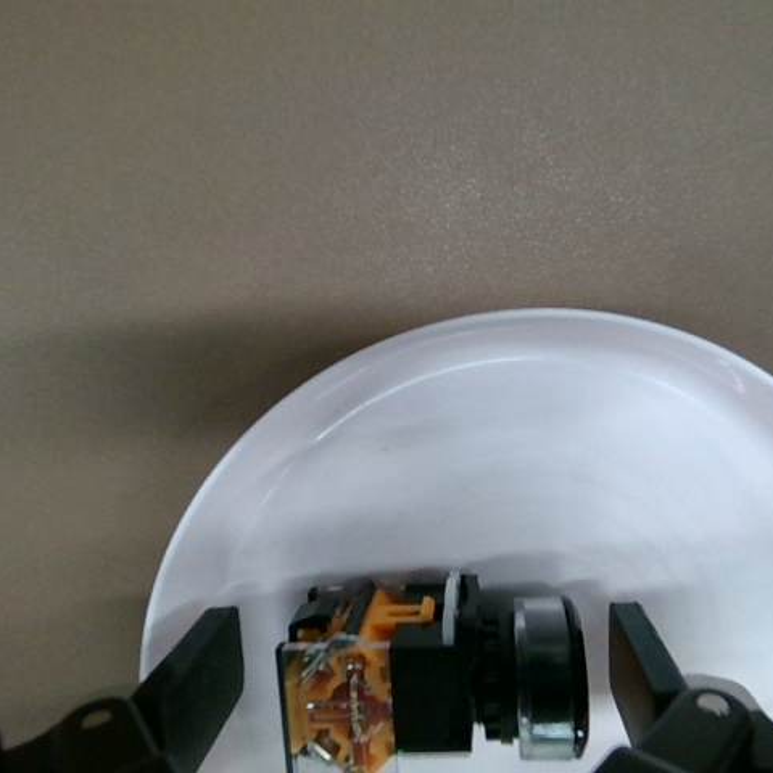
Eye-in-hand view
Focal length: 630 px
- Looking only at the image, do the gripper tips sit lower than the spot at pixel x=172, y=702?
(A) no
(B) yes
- (A) no
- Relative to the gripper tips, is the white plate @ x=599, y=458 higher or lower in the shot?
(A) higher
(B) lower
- (A) higher
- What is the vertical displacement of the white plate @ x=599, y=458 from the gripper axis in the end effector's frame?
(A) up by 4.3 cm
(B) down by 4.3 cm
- (A) up by 4.3 cm
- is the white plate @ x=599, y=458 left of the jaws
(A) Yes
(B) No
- (B) No
